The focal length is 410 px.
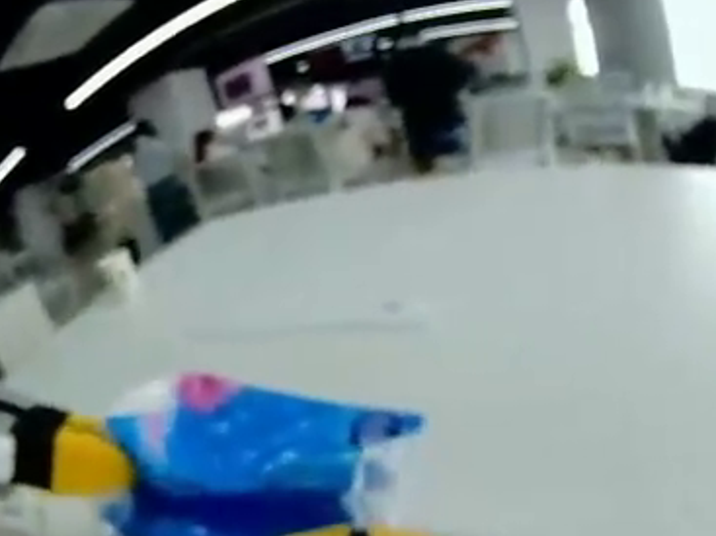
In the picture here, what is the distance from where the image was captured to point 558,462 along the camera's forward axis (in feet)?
0.653

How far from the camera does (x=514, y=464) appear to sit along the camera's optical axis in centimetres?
20.8

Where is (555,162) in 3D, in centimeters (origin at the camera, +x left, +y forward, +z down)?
(-102.1, 197.1, -59.1)

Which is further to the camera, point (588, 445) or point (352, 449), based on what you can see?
point (588, 445)

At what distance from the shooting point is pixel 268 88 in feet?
10.391

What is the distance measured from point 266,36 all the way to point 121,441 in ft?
18.423

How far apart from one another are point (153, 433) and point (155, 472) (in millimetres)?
21

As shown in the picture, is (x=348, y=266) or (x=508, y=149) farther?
(x=508, y=149)

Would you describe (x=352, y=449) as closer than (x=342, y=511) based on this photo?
No

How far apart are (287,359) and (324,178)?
208.4 centimetres

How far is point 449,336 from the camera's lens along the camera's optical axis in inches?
13.59

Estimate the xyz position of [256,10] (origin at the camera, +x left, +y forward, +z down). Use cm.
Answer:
(121.7, 440.1, -331.4)

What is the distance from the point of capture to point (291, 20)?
15.237 ft

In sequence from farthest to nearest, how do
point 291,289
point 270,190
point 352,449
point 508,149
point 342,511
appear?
point 270,190, point 508,149, point 291,289, point 352,449, point 342,511

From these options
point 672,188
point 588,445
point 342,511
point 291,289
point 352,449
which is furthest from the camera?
point 672,188

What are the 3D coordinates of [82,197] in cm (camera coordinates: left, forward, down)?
(322.7, 413.1, -99.0)

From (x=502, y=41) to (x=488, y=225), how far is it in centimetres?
530.2

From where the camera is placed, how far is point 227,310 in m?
0.521

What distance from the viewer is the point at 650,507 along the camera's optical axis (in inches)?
5.92

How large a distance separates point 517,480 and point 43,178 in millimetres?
5517

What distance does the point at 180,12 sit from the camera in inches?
133.39

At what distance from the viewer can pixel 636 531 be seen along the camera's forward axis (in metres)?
0.142

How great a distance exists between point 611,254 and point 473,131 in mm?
1506
